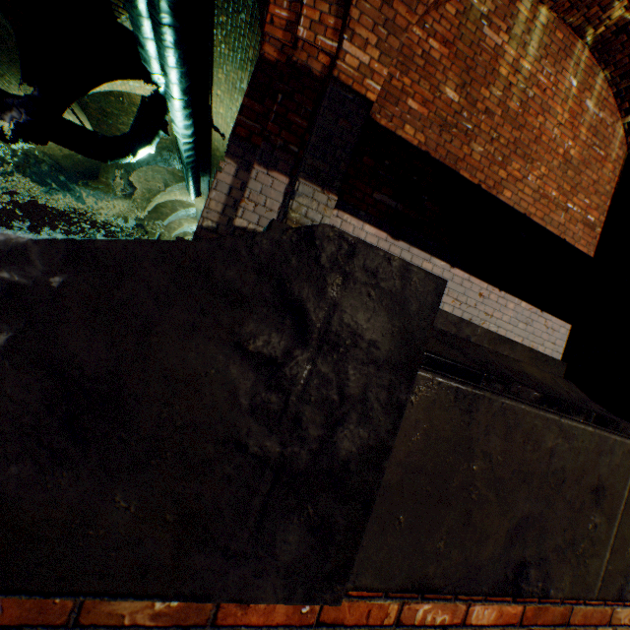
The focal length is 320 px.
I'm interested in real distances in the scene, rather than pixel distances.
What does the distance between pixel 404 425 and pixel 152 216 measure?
23130 mm

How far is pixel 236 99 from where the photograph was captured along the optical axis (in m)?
7.35

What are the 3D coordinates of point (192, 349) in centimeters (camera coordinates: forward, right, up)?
(72, -28, -8)

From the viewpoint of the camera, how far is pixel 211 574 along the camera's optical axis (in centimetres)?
78

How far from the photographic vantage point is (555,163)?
422 centimetres

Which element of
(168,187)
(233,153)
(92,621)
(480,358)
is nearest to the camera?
(92,621)

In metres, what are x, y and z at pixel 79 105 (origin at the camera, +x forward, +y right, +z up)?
(10.01, -7.49, 6.65)

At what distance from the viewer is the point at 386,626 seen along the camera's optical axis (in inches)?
42.3

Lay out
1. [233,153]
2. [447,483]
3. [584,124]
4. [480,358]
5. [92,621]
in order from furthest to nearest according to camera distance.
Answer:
[584,124]
[480,358]
[233,153]
[447,483]
[92,621]

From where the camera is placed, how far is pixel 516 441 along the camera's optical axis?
112 cm

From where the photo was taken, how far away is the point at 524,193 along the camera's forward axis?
161 inches

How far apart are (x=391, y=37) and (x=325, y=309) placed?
354 centimetres

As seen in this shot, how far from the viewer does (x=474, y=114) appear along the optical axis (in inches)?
147

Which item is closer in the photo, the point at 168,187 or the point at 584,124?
the point at 584,124

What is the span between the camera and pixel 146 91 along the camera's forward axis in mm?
7379

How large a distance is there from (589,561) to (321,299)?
5.31 ft

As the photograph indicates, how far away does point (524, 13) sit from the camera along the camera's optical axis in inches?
152

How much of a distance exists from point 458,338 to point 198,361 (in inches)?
136

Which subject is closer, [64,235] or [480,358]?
[480,358]

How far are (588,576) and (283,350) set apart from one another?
1.66 meters

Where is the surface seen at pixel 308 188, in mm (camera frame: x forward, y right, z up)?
(2975, -60, 1194)

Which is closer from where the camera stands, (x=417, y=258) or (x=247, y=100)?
(x=247, y=100)

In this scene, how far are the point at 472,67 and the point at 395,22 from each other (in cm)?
128
